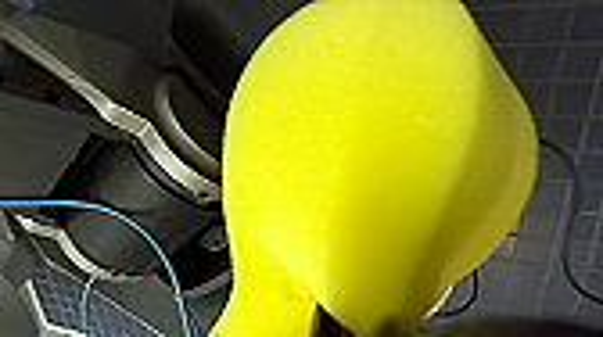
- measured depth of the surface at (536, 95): 18.6 in
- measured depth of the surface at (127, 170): 9.2 in
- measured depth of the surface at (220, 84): 10.1 in
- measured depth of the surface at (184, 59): 10.0 in
